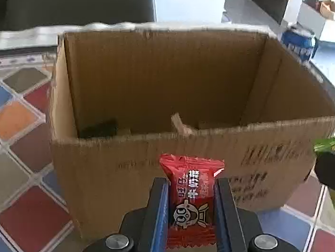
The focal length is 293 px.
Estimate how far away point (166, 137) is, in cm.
18.1
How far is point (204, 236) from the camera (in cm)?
11.7
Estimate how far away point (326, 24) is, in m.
2.117
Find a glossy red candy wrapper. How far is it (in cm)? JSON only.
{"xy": [192, 201], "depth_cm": 11.6}
